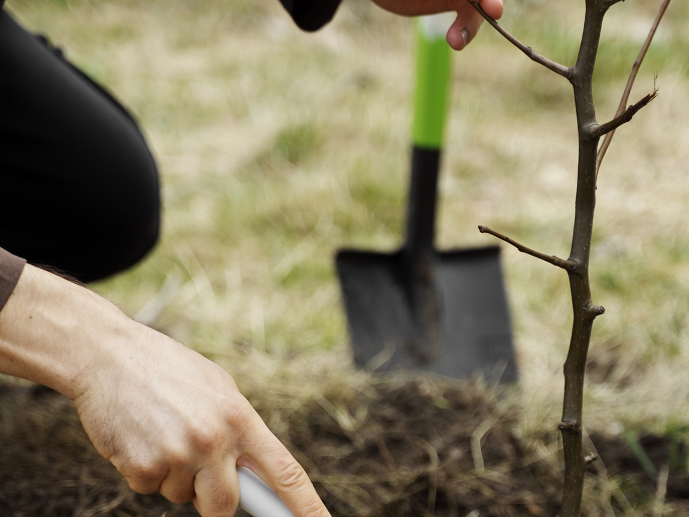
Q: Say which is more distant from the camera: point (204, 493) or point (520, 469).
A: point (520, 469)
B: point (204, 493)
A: A
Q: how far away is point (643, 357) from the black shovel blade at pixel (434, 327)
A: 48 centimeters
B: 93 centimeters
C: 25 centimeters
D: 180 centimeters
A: C
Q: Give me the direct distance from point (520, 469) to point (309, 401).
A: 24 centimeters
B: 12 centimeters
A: A
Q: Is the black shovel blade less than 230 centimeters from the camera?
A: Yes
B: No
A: A
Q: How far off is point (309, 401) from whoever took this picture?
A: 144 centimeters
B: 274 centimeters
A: A
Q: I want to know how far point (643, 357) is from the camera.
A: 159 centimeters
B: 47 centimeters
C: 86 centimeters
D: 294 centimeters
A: A
